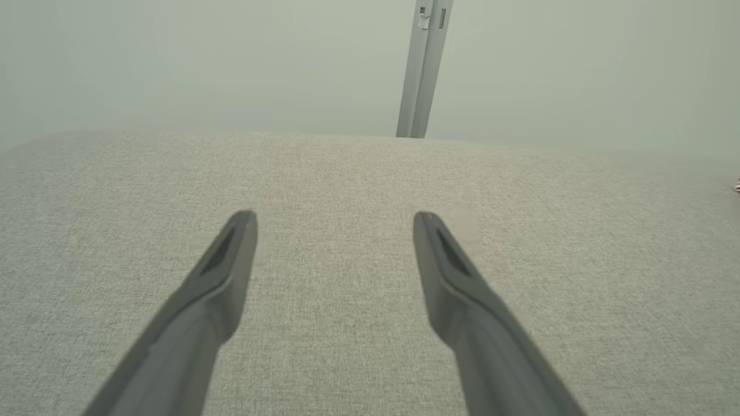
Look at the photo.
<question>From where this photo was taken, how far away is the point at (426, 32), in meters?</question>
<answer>0.763</answer>
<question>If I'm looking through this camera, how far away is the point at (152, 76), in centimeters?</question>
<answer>72.4</answer>
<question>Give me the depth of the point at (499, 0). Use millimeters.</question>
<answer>754</answer>
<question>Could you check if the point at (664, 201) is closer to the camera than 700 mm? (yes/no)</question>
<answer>yes</answer>
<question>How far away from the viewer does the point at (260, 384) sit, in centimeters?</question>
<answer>20.8</answer>
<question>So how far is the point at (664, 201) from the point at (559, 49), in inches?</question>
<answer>19.4</answer>
